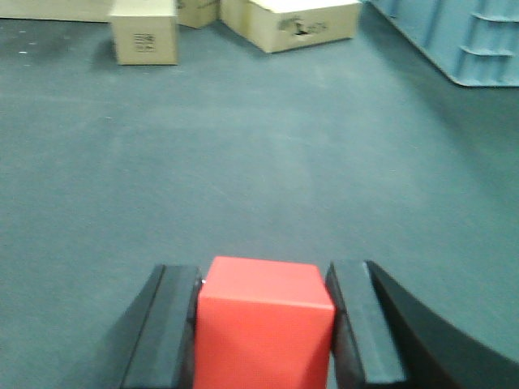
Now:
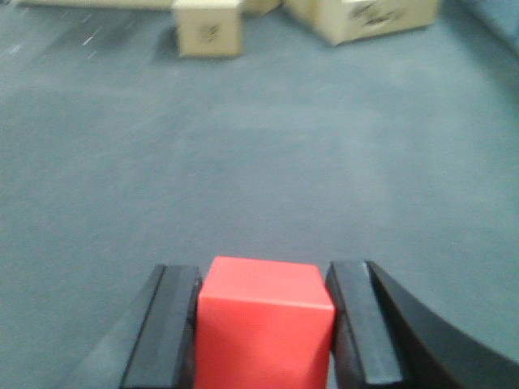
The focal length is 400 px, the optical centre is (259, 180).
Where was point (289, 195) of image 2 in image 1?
[220, 184]
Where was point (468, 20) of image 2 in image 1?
[386, 32]
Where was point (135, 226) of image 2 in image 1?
[69, 218]
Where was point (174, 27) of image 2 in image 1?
[112, 38]
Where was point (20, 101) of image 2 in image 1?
out of view
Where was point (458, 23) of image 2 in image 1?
[377, 34]
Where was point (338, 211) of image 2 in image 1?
[265, 196]
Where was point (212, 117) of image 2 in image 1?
[148, 118]
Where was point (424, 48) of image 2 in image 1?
[346, 56]
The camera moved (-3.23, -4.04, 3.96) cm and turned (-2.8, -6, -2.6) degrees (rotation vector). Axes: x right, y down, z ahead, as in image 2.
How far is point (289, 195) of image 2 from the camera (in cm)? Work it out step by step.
Match in image 1: (220, 184)
Lens distortion: small
Corrected for the turn = (220, 184) rotated by (2.8, 6, 2.6) degrees = (262, 164)
Parallax in y = 164 − 195 = -31 px
Pixels from centre = 164 − 180 = -16 px
Depth = (focal length × move down − pixels from centre × move ahead) ÷ parallax = (400 × (-4.04) − (-16) × 3.96) ÷ (-31) = (-1616 − (-63.36)) ÷ (-31) = -1552.64 ÷ (-31) = 50.1 cm
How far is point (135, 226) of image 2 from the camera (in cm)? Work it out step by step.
Match in image 1: (69, 218)
Lens distortion: small
Corrected for the turn = (69, 218) rotated by (2.8, 6, 2.6) degrees = (118, 190)
Parallax in y = 190 − 226 = -36 px
Pixels from centre = 190 − 180 = 10 px
Depth = (focal length × move down − pixels from centre × move ahead) ÷ parallax = (400 × (-4.04) − 10 × 3.96) ÷ (-36) = (-1616 − 39.6) ÷ (-36) = -1655.6 ÷ (-36) = 46.0 cm
